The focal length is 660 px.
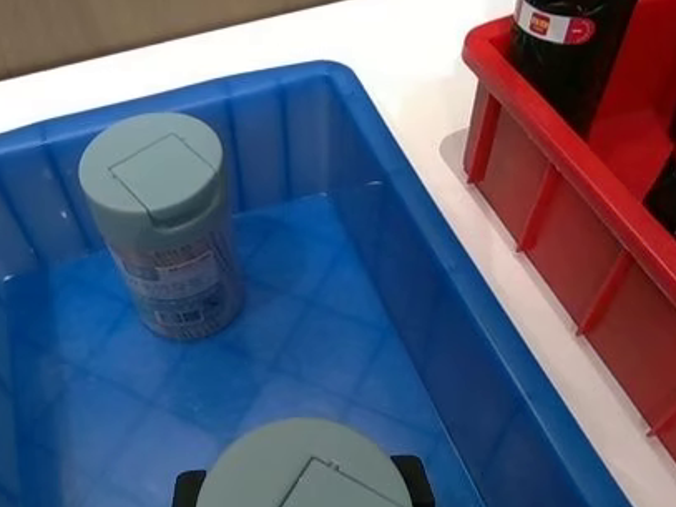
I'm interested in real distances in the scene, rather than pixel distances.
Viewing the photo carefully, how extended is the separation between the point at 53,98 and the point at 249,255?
6.95 inches

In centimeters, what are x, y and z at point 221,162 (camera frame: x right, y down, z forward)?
(-3.8, -3.0, 21.2)

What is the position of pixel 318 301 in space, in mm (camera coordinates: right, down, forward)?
(-9, 20, 274)

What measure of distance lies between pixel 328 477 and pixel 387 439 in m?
0.084

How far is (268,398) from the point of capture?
9.67 inches

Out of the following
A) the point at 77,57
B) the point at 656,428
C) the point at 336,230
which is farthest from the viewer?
the point at 77,57

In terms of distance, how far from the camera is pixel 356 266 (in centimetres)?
28.5

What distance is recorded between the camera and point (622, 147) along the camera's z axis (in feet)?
1.110

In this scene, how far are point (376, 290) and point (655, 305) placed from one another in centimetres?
10.2

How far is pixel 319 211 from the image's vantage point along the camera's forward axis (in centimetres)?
30.6

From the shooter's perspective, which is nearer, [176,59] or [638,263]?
[638,263]

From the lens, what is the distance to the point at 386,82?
38.3 cm

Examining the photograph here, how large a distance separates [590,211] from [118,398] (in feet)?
0.617

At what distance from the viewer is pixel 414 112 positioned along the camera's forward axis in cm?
36.7

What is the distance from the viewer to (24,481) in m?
0.220

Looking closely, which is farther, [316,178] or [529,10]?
[316,178]

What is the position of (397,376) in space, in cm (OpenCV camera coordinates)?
(2.2, 4.7, 25.2)

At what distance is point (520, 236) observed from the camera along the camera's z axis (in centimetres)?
29.1

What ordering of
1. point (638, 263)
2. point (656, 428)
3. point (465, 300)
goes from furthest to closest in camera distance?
point (656, 428)
point (638, 263)
point (465, 300)

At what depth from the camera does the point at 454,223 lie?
314 millimetres

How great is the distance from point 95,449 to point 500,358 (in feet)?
0.481

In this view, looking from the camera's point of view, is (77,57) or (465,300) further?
(77,57)

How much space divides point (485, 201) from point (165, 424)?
0.183 metres
